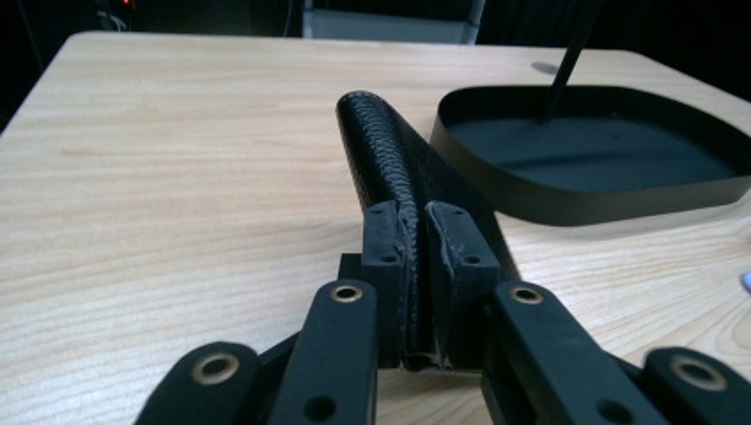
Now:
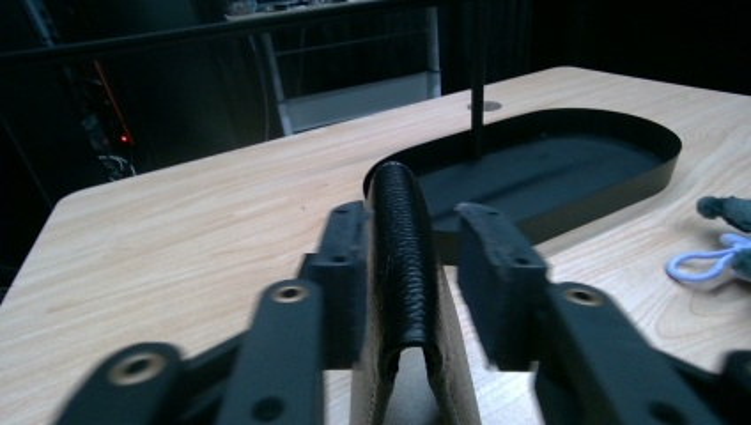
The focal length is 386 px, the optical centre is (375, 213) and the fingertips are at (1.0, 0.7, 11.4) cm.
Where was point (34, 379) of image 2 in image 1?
[49, 223]
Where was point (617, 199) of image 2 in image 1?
[690, 198]
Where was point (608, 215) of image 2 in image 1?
[681, 211]
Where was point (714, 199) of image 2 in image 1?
out of view
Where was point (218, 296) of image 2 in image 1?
[263, 187]
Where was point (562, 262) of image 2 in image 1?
[634, 246]
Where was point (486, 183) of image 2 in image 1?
[554, 146]
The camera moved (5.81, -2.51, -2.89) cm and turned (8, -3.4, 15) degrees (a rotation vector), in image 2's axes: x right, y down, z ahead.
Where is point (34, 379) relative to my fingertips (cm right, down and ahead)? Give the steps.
Same point in image 1: (49, 223)
Lens distortion: small
Without the rotation = (49, 223) rotated by (-8, 3.4, -15) degrees = (98, 355)
Disparity in x = 98 - 34 = 64 px
Pixels from centre = 98 - 375 = -277 px
Depth = (focal length * move right - pixels from centre * move ahead) / disparity = (386 * 5.81 - (-277) * (-2.89)) / 64 = (2242.66 - 800.53) / 64 = 1442.13 / 64 = 22.5 cm
Right of the camera: about -20.1 cm
Down from the camera: about 9.8 cm
From the fingertips = (right, down, depth) - fingertips = (-20.1, 9.8, 22.5) - (1.0, 0.7, 11.4) = (-21.1, 9.1, 11.1) cm
Between the fingers? no
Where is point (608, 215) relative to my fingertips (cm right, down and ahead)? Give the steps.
Same point in image 1: (681, 211)
Lens distortion: small
Without the rotation = (681, 211) rotated by (-8, 3.4, -15) degrees = (714, 180)
Disparity in x = 714 - 608 = 106 px
Pixels from centre = 714 - 375 = 339 px
Depth = (focal length * move right - pixels from centre * move ahead) / disparity = (386 * 5.81 - 339 * (-2.89)) / 106 = (2242.66 - (-979.71)) / 106 = 3222.37 / 106 = 30.4 cm
Right of the camera: about 18.5 cm
Down from the camera: about 0.2 cm
From the fingertips = (right, down, depth) - fingertips = (18.5, 0.2, 30.4) - (1.0, 0.7, 11.4) = (17.5, -0.5, 19.0) cm
Between the fingers? no
